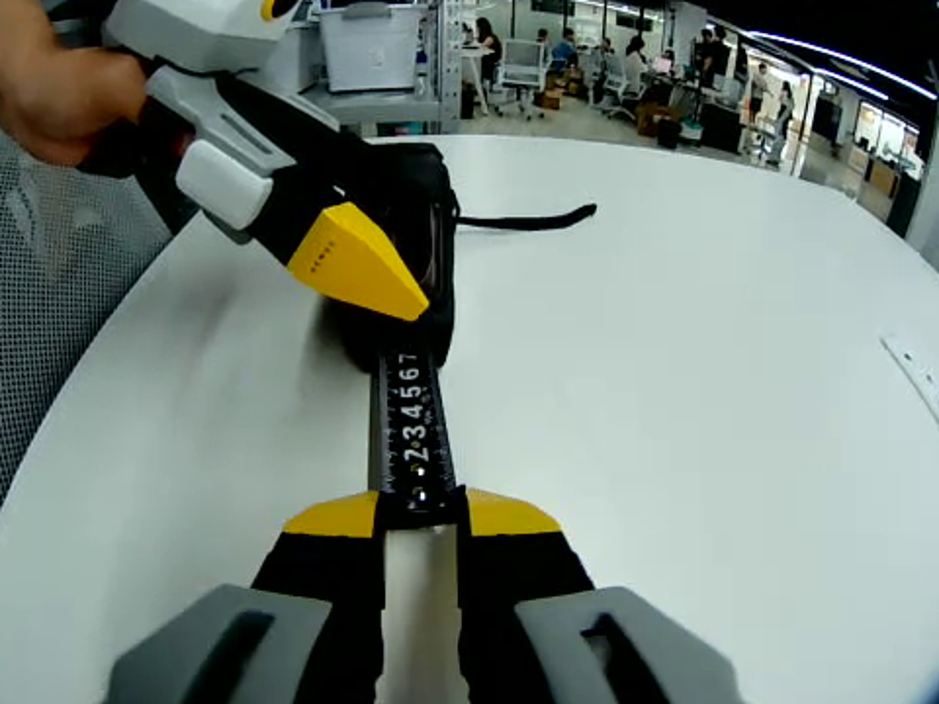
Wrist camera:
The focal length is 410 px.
Q: What's the range from the camera to the tape measure at x=411, y=454?
A: 12.6cm.
Q: To grasp the tape measure at x=411, y=454, what opening width is needed?
A: 2.4cm.
